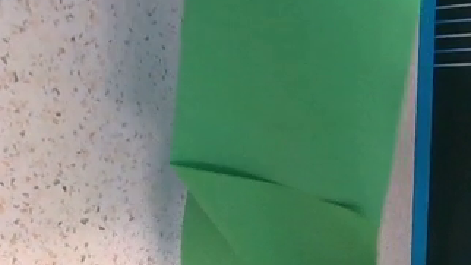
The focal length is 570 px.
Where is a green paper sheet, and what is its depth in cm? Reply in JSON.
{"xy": [299, 31], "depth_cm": 22.8}
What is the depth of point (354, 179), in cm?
23.6
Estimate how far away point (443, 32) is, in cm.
72.7
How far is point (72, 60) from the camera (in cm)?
27.2
